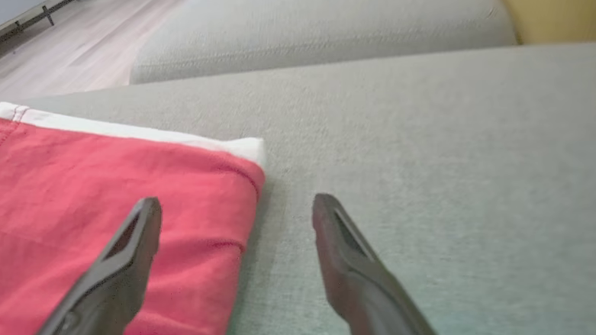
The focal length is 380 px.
Input: Camera-to-spot at <557, 194> range? Use meters.
Output: 0.187
Input: Compare the spot at <497, 74> with the spot at <191, 272>: which one is closer to the camera?
Output: spot at <191, 272>
Input: Find the depth of the spot at <69, 37>. Use meters.
Output: 2.120
